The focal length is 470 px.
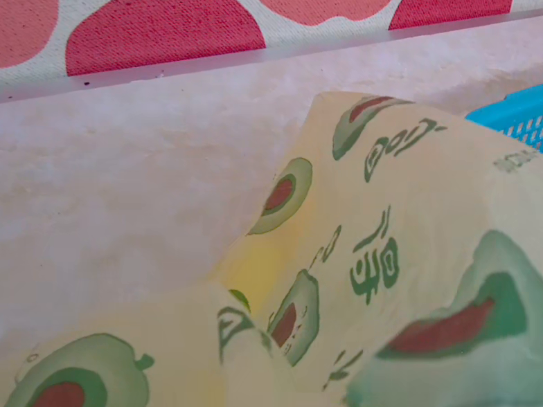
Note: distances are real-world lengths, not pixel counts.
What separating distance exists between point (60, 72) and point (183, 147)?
0.15m

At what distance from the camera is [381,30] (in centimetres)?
56.2

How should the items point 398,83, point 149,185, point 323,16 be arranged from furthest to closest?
point 323,16 → point 398,83 → point 149,185

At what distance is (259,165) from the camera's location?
0.43 meters

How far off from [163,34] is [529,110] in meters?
0.35

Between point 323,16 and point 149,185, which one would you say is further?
point 323,16

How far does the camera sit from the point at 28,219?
405 mm

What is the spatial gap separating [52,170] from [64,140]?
1.14 inches

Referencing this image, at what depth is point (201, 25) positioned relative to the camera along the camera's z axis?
507 millimetres

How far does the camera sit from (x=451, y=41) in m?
0.53

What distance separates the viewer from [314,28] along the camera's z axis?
1.778 ft

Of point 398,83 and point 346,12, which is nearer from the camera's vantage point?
point 398,83

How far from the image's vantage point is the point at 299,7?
0.52 metres

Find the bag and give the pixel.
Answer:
[426,242]

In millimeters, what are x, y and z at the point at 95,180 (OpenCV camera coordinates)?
(-130, -15, 424)

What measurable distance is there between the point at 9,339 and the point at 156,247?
103 millimetres

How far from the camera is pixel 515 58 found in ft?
1.69

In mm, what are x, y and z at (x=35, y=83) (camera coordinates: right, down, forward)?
(-201, -99, 508)
